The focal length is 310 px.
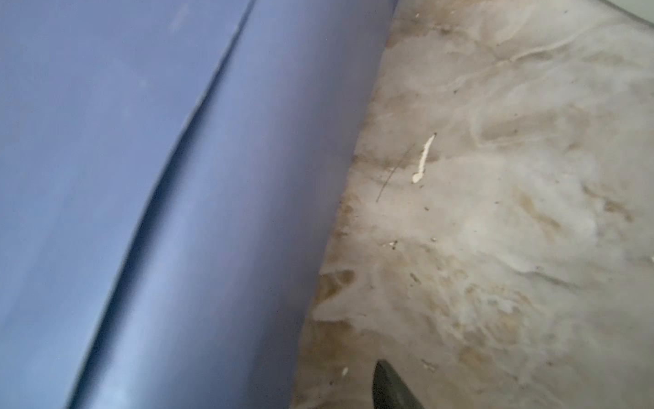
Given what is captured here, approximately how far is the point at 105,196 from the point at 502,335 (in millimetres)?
117

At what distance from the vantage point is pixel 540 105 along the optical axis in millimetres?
121

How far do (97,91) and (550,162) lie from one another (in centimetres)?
13.4

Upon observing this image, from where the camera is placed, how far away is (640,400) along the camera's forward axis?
3.96 inches

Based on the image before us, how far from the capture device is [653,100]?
117mm

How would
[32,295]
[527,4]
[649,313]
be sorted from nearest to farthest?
[32,295]
[649,313]
[527,4]

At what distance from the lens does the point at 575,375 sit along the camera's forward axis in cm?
10.3

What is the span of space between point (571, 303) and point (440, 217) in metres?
0.045

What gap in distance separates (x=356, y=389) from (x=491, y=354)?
0.045 m

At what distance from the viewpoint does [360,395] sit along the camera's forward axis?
10.7 cm

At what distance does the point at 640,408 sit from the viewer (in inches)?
3.95

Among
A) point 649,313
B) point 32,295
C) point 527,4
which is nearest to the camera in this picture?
point 32,295

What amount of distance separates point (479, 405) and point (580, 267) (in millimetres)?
52

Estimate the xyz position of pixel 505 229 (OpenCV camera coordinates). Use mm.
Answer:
(60, 8, 113)

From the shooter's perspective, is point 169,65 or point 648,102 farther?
point 648,102

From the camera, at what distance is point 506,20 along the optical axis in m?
0.128

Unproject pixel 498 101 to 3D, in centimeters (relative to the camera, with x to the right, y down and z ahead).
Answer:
(6.3, -3.6, 12.2)

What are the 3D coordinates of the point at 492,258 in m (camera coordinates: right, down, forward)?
(0.055, 0.017, 0.112)

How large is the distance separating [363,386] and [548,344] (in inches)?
2.34

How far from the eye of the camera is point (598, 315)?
0.106 m

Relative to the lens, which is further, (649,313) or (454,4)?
(454,4)

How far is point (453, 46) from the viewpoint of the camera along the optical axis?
0.129 m
